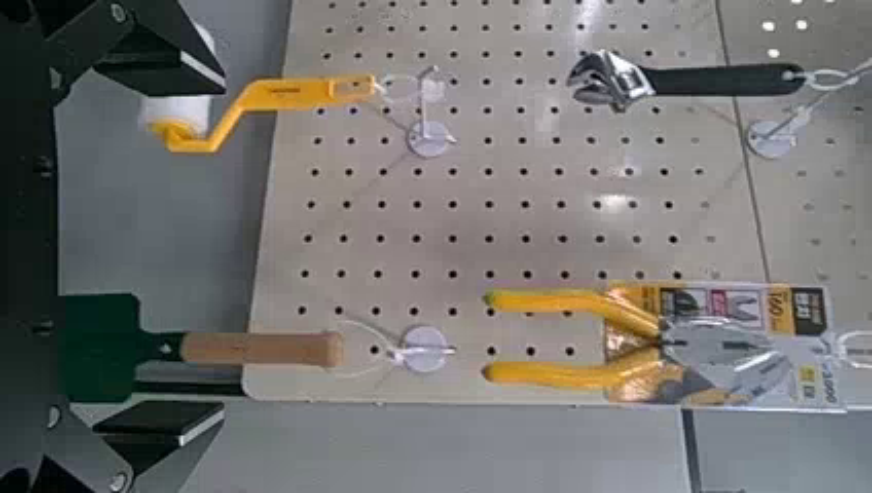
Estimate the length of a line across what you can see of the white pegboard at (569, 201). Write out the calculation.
True span ~ 39.5 cm
Endpoints: (266, 201), (751, 201)
Apparent span = 751 - 266 = 485 px
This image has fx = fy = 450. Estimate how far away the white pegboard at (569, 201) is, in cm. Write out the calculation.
Distance from the camera = focal length * true span / apparent span = 450 * 39.5 / 485 = 36.6 cm
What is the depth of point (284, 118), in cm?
38.8
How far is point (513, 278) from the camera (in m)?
0.343
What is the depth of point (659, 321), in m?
0.250
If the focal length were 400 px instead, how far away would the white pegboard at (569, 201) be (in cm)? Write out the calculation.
Distance from the camera = focal length * true span / apparent span = 400 * 39.5 / 485 = 32.6 cm
